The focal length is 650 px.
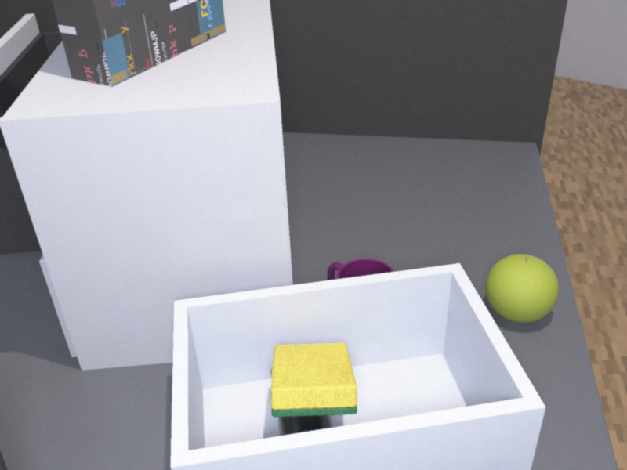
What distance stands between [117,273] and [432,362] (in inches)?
14.11

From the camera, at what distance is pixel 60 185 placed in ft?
2.005

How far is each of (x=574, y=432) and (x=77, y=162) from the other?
0.551m

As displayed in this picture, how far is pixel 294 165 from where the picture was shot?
1141mm

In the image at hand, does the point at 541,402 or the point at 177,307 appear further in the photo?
the point at 177,307

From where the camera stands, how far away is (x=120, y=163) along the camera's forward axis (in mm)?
604

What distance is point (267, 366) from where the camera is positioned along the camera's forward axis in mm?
707

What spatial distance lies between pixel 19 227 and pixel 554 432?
0.575 m

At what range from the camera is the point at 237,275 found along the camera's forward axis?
27.06 inches

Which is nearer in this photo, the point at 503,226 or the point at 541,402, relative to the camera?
the point at 541,402

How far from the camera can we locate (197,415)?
615mm

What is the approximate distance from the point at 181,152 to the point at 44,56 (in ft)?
1.444

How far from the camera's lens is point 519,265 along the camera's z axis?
753 mm

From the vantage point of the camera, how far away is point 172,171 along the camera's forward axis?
61.3cm

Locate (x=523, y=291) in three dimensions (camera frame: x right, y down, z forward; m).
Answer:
(0.239, 0.065, 0.737)

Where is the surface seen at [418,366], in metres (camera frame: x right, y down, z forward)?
(0.118, 0.147, 0.726)

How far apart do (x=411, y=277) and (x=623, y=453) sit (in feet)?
3.261

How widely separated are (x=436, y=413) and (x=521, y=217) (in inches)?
20.86

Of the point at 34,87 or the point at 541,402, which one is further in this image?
the point at 34,87

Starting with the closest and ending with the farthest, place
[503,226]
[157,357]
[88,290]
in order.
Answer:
1. [88,290]
2. [157,357]
3. [503,226]

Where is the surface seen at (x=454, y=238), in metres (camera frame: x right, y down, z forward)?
(0.204, 0.005, 0.936)

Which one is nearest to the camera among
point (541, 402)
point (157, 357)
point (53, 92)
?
point (541, 402)

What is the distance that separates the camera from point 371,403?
2.243 feet
